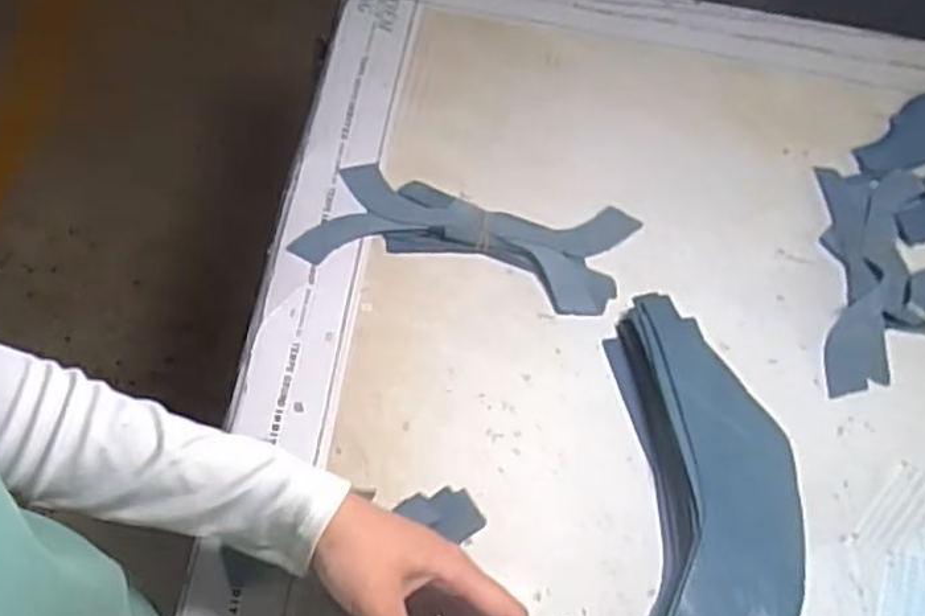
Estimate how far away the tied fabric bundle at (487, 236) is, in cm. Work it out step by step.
Edge pixels: (304, 233), (616, 296)
True size ~ 24.0 cm
Size in pixels = sqrt((616 - 304)**2 + (296 - 233)**2) = 318 px
Focal length ~ 820 px
Distance from the camera = focal length * true size / size in pixels = 820 * 24.0 / 318 = 61.9 cm
